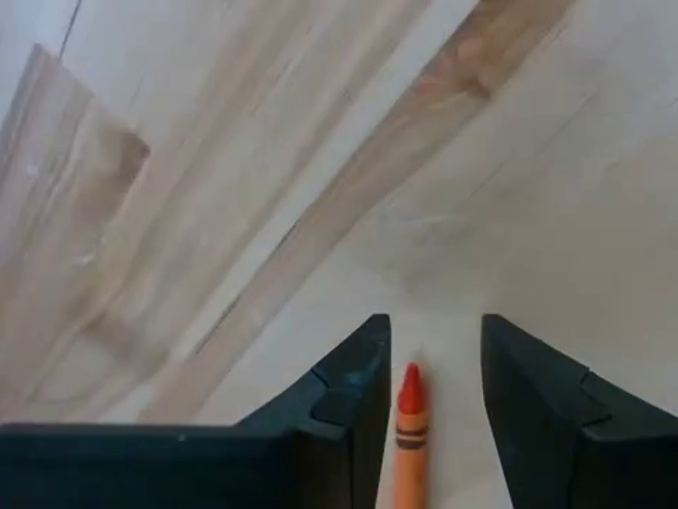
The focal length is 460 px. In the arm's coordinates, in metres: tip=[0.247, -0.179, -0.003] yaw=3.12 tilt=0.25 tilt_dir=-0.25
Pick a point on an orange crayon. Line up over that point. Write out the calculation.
Orange crayon: pixel (413, 422)
Going straight down, the gripper lands at: (446, 321)
Gap right in the picture: about -0.008 m
Gap up in the picture: about -0.030 m
Picture right, in the arm's axes = (cos(yaw), sin(yaw)) = (cos(3.12), sin(3.12)) = (-1.000, 0.022)
Picture up, in the arm's axes = (-sin(yaw), cos(yaw)) = (-0.022, -1.000)
Move = gap right * picture right + gap up * picture up = -0.008 * (-1.000, 0.022) + (-0.030) * (-0.022, -1.000) = (0.009, 0.030) m
New position = tip + move = (0.247, -0.179) + (0.009, 0.030) = (0.256, -0.149) m
Distance to move = sqrt(0.009^2 + 0.030^2) = 0.031 m
Lined up already (within 0.02 m)? 0.031 >= 0.02, so no
